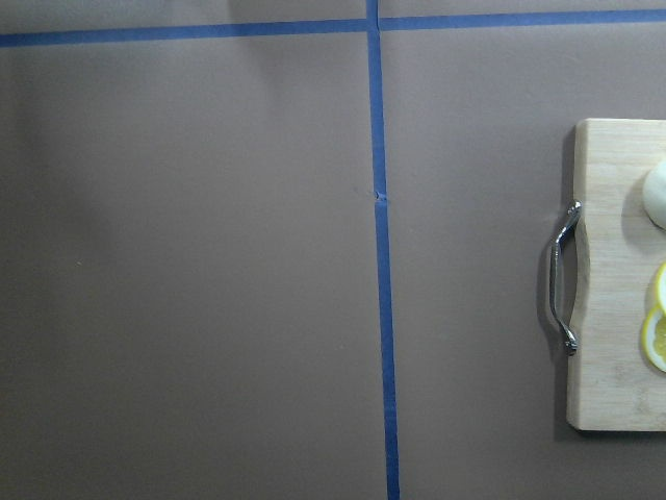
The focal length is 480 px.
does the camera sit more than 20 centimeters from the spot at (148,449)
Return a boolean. true
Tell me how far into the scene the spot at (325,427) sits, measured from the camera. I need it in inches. The camera is 15.3 inches from the spot at (325,427).
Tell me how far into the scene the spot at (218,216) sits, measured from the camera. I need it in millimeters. Somewhere near 385 millimeters.
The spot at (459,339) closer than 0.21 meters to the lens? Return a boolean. false
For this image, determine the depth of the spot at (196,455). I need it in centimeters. About 39.1 centimeters.
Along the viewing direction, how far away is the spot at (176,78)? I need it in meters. Depth: 0.382 meters.
